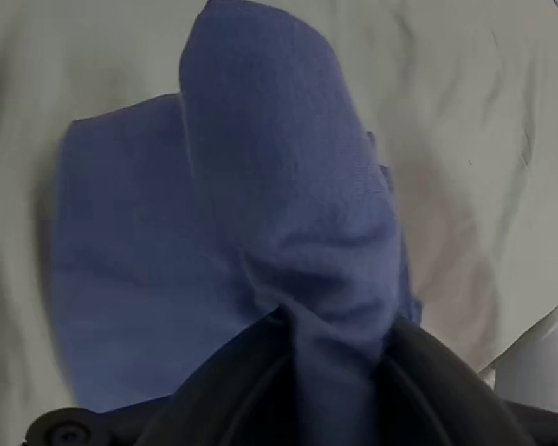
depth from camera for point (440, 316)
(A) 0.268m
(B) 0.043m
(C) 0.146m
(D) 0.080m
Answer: A
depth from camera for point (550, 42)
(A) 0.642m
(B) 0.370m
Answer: B
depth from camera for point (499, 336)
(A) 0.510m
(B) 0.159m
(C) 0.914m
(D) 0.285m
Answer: D
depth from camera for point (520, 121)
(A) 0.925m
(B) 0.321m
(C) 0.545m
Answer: B
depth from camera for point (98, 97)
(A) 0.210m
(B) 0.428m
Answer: A
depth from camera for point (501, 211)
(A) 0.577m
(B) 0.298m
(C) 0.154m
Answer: B
